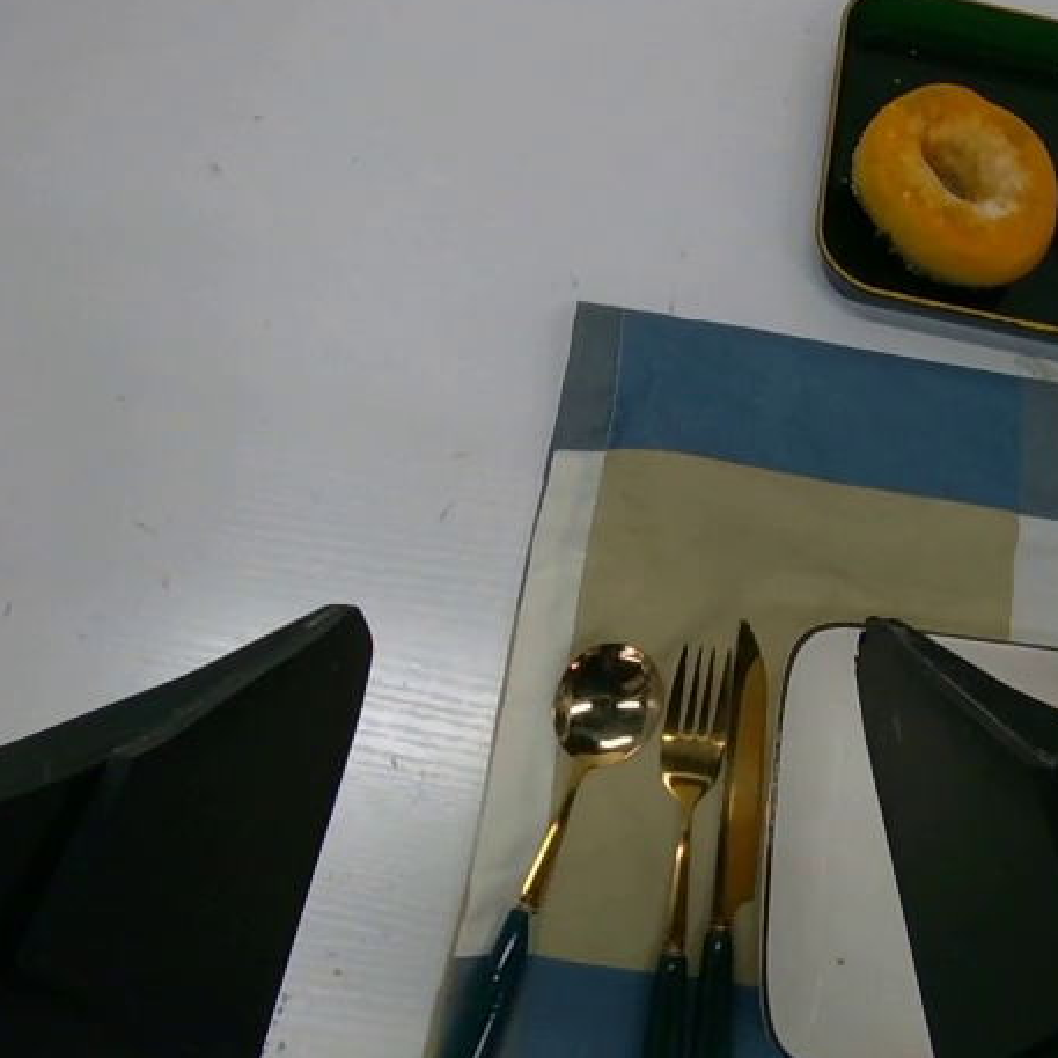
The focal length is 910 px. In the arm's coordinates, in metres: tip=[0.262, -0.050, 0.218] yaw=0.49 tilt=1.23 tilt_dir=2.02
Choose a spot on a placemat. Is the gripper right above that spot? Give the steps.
Placemat: pixel (795, 487)
Where the gripper would land: (559, 756)
Gap right in the image ≈ 0.091 m
Gap up in the image ≈ 0.109 m
Image right, in the arm's axes = (cos(yaw), sin(yaw)) = (cos(0.49), sin(0.49)) = (0.882, 0.471)
Image up, in the arm's axes = (-sin(yaw), cos(yaw)) = (-0.471, 0.882)
Move = gap right × image right + gap up × image up = 0.091 × (0.882, 0.471) + 0.109 × (-0.471, 0.882) = (0.029, 0.139) m
New position = tip + move = (0.262, -0.050) + (0.029, 0.139) = (0.291, 0.089) m
Length of the move = √(0.029² + 0.139²) = 0.142 m
Lined up (within 0.02 m)? 0.142 ≥ 0.02, so no
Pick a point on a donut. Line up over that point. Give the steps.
Donut: pixel (950, 174)
Where the gripper would land: (559, 756)
Gap right in the image ≈ 0.166 m
Gap up in the image ≈ 0.260 m
Image right, in the arm's axes = (cos(yaw), sin(yaw)) = (cos(0.49), sin(0.49)) = (0.882, 0.471)
Image up, in the arm's axes = (-sin(yaw), cos(yaw)) = (-0.471, 0.882)
Move = gap right × image right + gap up × image up = 0.166 × (0.882, 0.471) + 0.260 × (-0.471, 0.882) = (0.024, 0.308) m
New position = tip + move = (0.262, -0.050) + (0.024, 0.308) = (0.286, 0.258) m
Length of the move = √(0.024² + 0.308²) = 0.309 m
Lined up to begin with (within 0.02 m)? 0.309 ≥ 0.02, so no
